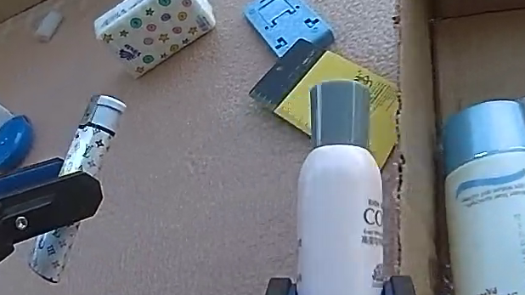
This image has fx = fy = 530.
- If the left half of the photo were blacked out, could you still see the lighter? Return JSON.
- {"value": "no"}
- With sorted(objs, key=lambda o: -o.x), would the lighter appear after or before a detection at the image's centre column? Return JSON.
- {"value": "after"}
- In a depth map where nearer surfaces are rendered brighter, which of the lighter or the grey cap located at (342,99) would appear brighter? Return JSON.
- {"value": "the grey cap"}
- In a camera frame with z pointing forward, is the z-offset from the grey cap located at (342,99) to the lighter positive or negative? Return JSON.
- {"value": "positive"}
